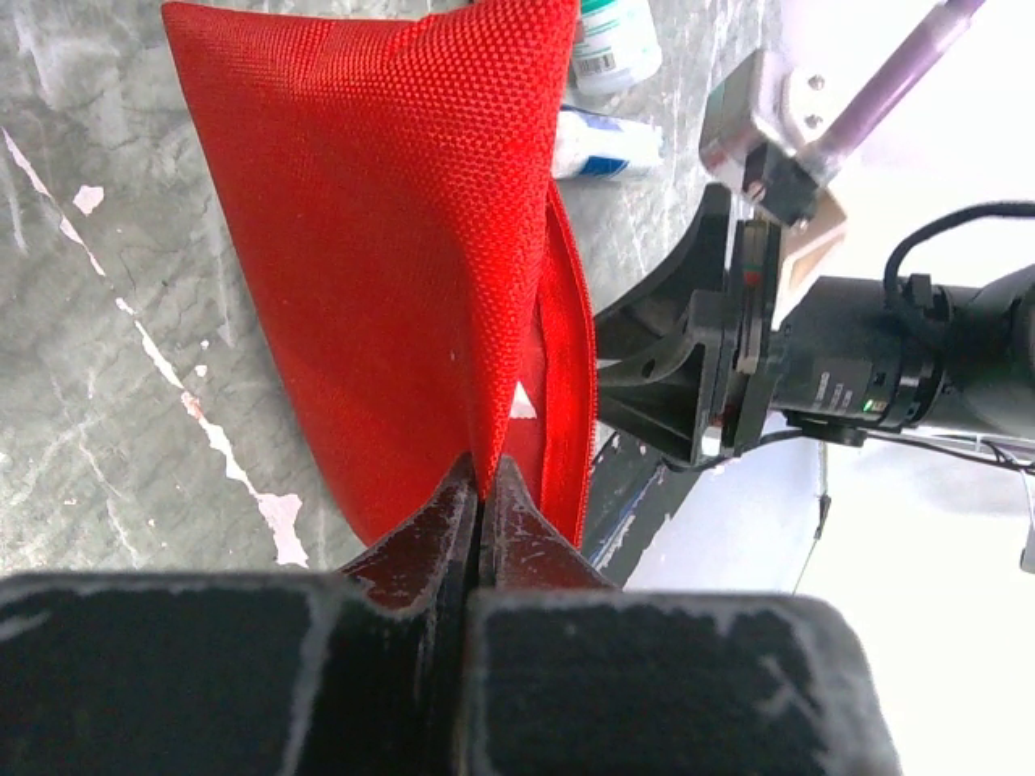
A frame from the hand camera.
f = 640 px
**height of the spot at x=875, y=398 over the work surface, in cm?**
17.1

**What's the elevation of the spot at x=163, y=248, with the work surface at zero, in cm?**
0.0

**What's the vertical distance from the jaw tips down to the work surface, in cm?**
12.5

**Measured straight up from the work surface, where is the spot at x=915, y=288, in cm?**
17.8

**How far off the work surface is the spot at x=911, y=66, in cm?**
18.2

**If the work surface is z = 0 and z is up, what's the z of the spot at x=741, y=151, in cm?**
13.9

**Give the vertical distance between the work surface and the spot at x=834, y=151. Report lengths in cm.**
16.4

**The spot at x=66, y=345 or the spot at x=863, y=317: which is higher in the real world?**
spot at x=863, y=317

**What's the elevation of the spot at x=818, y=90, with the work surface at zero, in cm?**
15.3

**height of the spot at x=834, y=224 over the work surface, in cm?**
16.3

